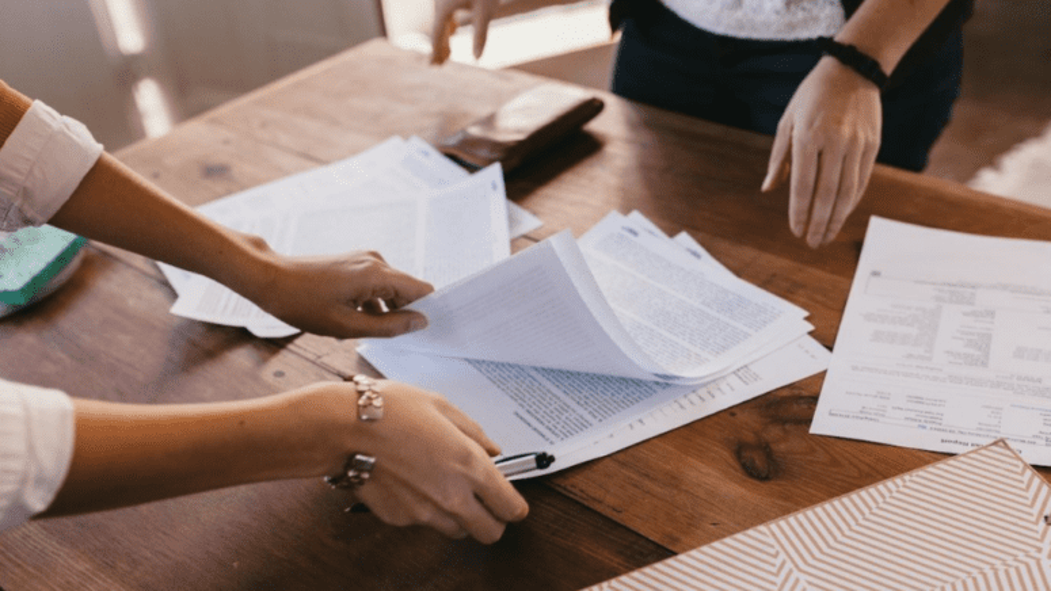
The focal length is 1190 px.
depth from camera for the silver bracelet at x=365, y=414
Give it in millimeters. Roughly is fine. 649
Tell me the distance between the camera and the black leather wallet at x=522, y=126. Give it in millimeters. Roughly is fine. 1044
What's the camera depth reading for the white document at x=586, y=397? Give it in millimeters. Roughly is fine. 769
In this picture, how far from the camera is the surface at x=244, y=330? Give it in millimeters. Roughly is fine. 863
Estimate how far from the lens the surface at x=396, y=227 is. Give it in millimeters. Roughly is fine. 956
